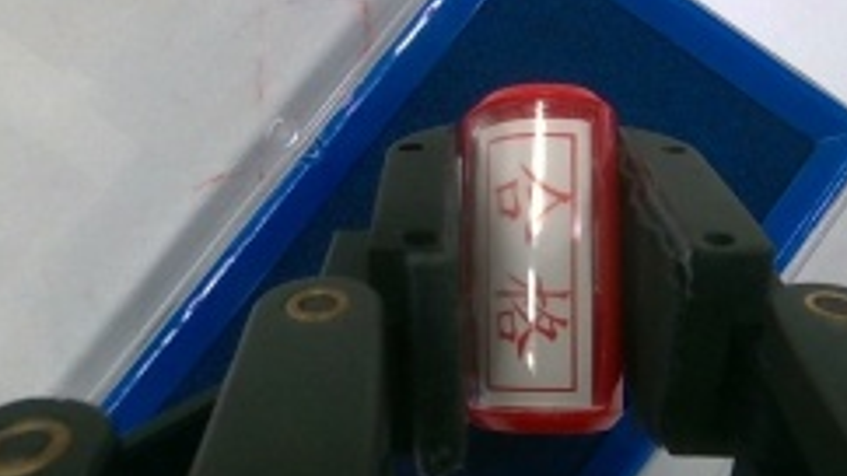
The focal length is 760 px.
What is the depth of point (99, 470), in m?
0.061
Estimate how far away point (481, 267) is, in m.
0.103
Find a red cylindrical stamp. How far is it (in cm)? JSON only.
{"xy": [537, 141], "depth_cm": 10.3}
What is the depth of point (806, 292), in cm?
8.2
